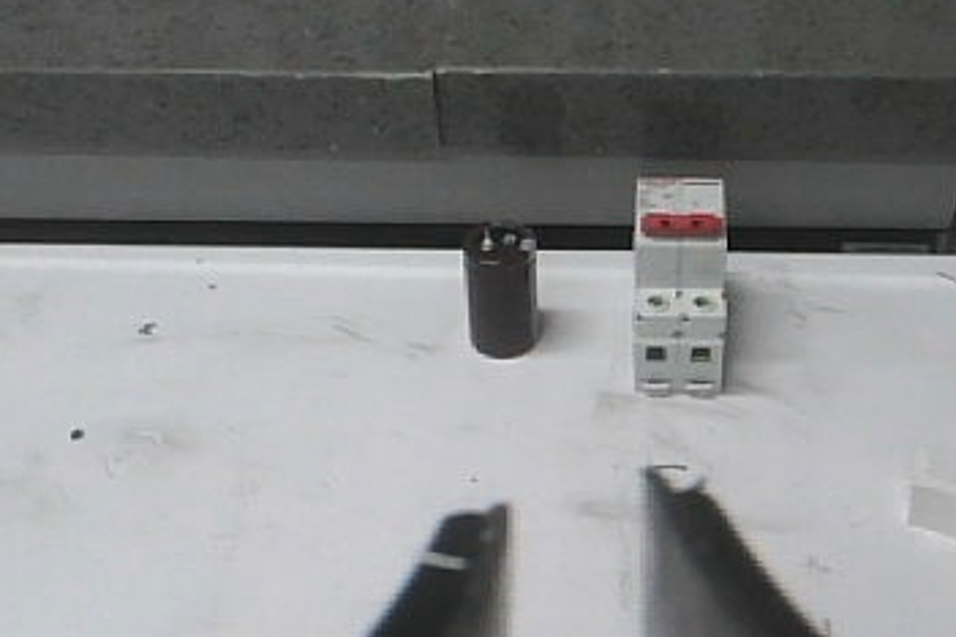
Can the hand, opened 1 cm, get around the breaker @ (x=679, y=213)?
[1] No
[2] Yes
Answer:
[1]
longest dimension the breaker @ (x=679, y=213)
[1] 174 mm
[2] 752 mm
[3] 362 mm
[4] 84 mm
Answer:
[4]
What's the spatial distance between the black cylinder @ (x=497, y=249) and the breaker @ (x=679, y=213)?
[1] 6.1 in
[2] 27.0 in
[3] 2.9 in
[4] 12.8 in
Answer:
[3]
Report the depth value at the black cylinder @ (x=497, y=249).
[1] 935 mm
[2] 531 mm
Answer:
[2]
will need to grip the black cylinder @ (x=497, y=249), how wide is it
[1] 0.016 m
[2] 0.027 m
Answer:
[2]
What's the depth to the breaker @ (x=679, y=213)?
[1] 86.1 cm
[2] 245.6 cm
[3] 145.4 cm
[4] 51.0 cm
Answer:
[4]
